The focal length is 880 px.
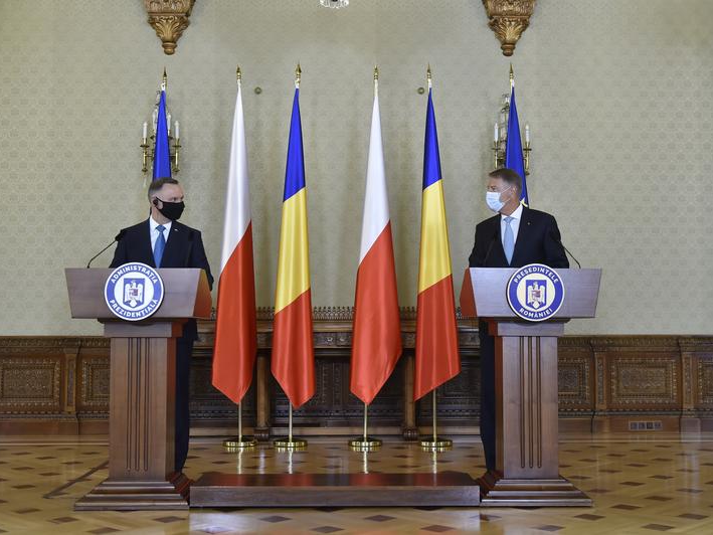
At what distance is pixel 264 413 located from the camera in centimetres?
784

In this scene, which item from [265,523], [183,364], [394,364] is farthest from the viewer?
[394,364]

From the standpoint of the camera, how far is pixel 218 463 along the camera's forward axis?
652cm

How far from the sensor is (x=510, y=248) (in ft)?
16.4

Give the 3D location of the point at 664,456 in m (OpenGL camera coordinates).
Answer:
(2.34, -1.43, -6.65)

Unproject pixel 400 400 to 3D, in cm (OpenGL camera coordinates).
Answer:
(41, -123, -810)

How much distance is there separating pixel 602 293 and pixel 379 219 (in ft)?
7.77

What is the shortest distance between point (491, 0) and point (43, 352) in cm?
528

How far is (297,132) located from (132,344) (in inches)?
132

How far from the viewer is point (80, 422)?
8056 millimetres

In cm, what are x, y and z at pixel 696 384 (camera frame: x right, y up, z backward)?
(317, -109, -816)

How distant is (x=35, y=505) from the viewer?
15.7 ft

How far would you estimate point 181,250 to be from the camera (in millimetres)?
5190

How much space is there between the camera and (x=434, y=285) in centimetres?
725

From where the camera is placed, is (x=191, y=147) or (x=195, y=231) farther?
(x=191, y=147)

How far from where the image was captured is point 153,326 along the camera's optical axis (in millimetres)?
4663

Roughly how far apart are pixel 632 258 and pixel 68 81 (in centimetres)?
556

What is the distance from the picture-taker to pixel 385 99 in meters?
8.33

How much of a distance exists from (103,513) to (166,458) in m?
0.41

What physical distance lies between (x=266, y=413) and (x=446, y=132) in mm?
3097

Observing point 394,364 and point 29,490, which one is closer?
point 29,490

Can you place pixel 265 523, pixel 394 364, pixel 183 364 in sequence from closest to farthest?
1. pixel 265 523
2. pixel 183 364
3. pixel 394 364

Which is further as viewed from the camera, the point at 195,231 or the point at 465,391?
the point at 465,391
